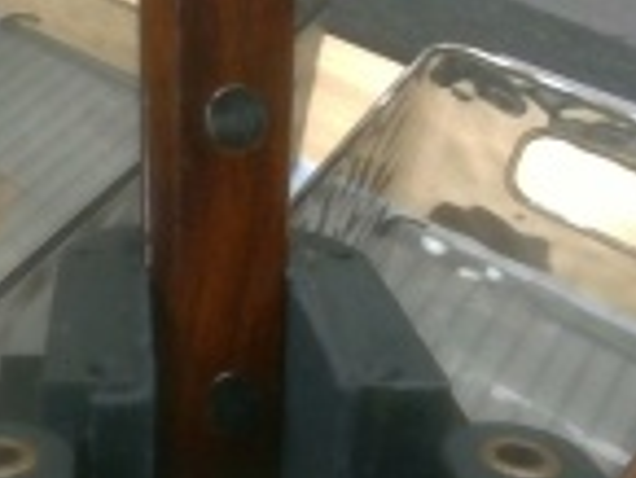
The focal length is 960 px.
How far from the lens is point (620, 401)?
1.046 ft

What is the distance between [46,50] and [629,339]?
0.247 meters

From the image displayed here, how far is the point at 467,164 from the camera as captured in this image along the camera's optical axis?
331 millimetres

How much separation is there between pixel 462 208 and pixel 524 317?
1.66 inches

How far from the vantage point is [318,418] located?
0.080 meters

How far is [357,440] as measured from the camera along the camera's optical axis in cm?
7.4

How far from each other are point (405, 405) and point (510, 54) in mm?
1534

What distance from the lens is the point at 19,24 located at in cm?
39.9

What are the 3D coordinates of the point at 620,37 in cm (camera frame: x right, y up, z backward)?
(45.8, 31.6, -161.3)

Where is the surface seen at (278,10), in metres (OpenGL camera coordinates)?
(-0.004, 0.019, -0.080)

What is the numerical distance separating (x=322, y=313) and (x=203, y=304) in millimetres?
10

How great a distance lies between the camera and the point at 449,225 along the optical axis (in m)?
0.353

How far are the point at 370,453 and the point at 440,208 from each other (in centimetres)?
28.0

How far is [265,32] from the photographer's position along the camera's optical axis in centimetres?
8.0

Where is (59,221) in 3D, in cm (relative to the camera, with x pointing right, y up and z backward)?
(-9.2, 0.6, -33.0)

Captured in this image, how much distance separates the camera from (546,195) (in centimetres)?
32.2

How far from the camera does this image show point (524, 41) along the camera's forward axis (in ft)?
5.169
